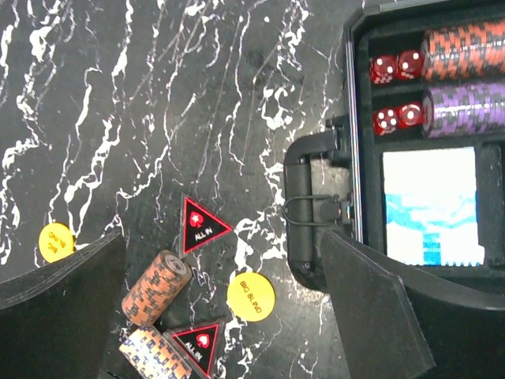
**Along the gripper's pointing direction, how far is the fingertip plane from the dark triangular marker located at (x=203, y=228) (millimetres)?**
115 mm

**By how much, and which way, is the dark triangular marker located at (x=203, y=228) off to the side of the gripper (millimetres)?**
22 mm left

